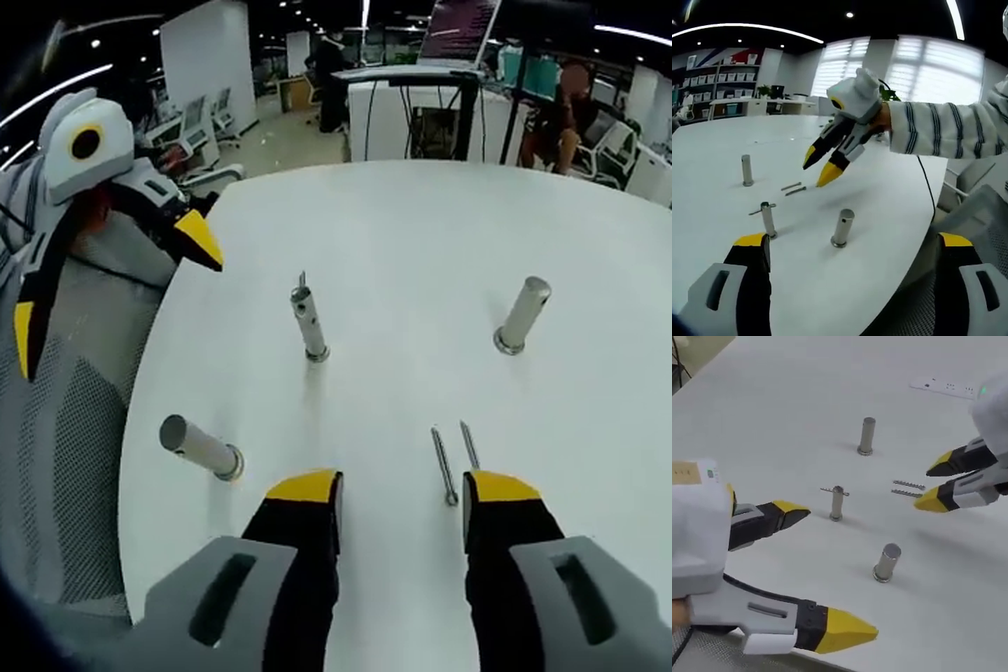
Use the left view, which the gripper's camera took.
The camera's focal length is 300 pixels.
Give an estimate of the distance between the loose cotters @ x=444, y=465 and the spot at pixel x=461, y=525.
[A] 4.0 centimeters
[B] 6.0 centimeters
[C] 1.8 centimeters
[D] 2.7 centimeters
A
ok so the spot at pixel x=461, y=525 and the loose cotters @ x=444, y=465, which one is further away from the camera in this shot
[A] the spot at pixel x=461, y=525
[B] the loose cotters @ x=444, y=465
B
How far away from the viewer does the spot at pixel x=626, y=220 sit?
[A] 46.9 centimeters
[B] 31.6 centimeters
B
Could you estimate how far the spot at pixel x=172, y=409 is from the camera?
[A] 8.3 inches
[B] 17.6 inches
A
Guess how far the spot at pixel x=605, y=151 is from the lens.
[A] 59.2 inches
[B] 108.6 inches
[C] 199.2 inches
A
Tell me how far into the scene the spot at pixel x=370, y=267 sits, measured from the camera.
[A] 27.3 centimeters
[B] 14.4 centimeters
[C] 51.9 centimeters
A
